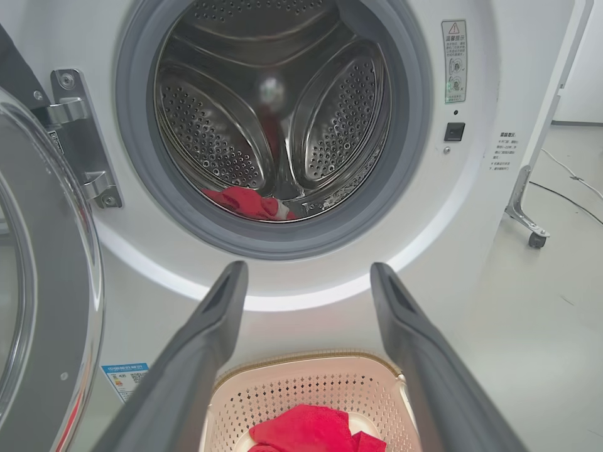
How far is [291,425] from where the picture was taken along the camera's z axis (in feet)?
1.464

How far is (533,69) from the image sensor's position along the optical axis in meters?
0.285

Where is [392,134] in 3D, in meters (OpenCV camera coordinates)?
(0.104, -0.104, 0.342)

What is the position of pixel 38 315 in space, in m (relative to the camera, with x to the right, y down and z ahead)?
(-0.187, 0.064, 0.221)

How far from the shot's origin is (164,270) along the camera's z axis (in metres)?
0.378

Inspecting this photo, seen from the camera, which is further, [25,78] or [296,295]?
[296,295]

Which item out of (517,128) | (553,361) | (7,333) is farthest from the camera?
(553,361)

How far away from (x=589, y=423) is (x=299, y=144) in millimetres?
672

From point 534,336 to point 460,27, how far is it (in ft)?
2.220

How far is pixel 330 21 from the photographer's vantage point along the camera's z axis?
30.7cm

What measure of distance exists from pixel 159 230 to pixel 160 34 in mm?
199

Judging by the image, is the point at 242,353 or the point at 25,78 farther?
the point at 242,353

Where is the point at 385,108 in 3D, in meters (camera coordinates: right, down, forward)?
(0.095, -0.131, 0.335)

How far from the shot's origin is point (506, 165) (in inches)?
13.40

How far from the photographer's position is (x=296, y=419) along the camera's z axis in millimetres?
452

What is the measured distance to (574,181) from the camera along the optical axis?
1381 mm

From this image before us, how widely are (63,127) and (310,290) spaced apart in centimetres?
32.4

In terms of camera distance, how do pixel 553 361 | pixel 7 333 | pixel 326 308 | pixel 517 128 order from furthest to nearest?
pixel 553 361 > pixel 326 308 > pixel 517 128 > pixel 7 333

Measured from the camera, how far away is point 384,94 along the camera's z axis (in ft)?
1.078

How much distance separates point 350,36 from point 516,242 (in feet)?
3.077

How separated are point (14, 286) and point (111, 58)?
7.75 inches

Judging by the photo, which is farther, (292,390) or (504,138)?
(292,390)

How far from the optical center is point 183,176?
36.3 centimetres
